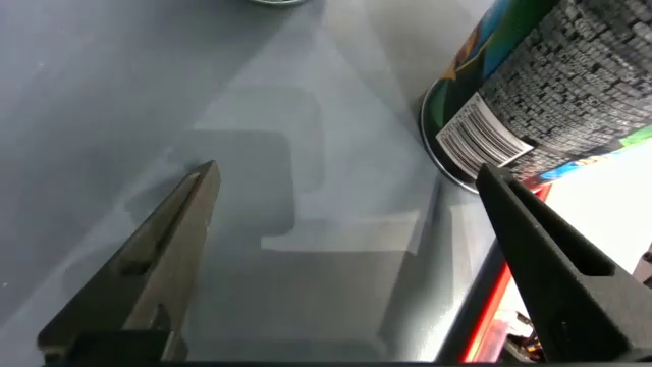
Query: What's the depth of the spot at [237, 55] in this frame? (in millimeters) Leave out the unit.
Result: 159
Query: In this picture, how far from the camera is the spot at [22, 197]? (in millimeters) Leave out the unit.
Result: 136
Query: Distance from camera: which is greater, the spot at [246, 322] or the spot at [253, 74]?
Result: spot at [253, 74]
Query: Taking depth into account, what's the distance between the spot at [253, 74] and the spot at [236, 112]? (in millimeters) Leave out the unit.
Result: 21
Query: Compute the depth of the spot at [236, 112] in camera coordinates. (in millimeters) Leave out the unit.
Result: 152
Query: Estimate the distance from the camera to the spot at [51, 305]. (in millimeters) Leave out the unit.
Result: 125
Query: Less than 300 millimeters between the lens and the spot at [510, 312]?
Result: yes
